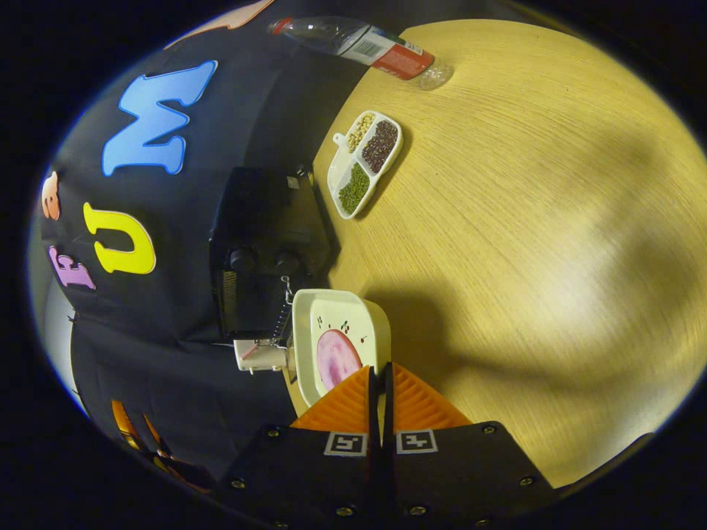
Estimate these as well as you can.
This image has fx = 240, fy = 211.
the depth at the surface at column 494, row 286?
~5.6 inches

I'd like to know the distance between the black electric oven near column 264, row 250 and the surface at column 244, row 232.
~1.6 inches

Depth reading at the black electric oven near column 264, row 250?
~12.0 inches

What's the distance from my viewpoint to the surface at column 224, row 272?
~12.5 inches

